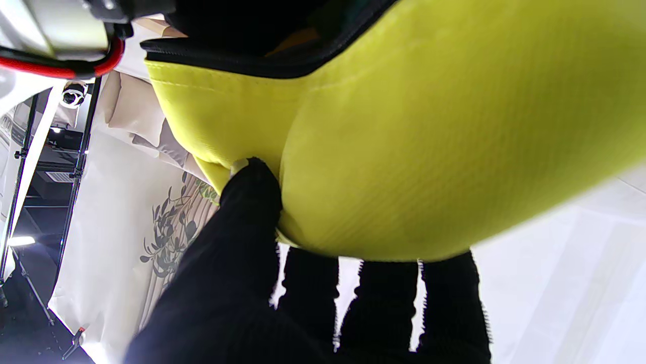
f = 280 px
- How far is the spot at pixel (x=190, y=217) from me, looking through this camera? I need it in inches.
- 30.5 inches
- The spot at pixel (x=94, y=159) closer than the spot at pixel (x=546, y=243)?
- nope
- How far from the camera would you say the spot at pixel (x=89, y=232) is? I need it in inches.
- 36.0 inches
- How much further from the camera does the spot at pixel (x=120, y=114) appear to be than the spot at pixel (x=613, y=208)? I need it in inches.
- 19.9 inches
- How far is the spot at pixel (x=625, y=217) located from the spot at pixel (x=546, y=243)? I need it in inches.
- 4.3 inches
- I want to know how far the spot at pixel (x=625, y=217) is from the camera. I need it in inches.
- 15.9 inches
